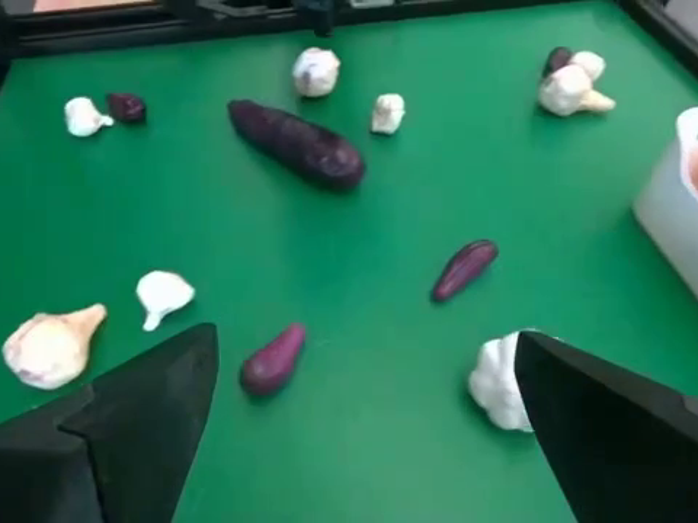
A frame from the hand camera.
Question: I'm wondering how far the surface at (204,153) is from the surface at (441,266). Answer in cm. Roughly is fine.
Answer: That's roughly 24 cm.

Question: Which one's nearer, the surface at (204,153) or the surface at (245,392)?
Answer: The surface at (245,392), by the look of it.

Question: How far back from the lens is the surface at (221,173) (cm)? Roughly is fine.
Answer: Approximately 41 cm.

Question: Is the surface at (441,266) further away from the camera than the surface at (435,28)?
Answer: No

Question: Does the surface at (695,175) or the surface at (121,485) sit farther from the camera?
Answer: My answer is the surface at (695,175).

